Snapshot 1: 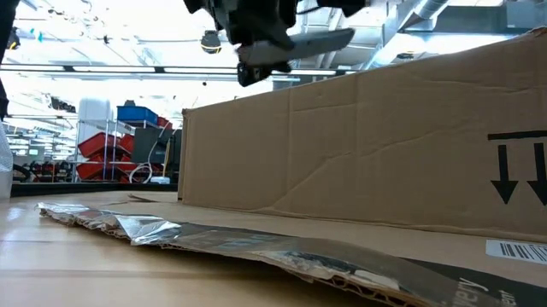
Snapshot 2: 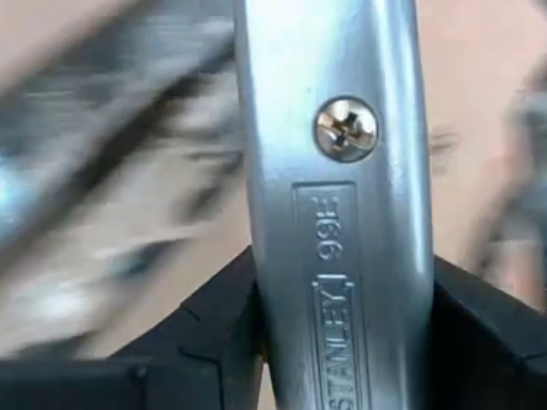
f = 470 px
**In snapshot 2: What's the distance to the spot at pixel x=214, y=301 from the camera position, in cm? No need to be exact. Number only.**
8

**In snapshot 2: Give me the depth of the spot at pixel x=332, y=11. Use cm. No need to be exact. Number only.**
7

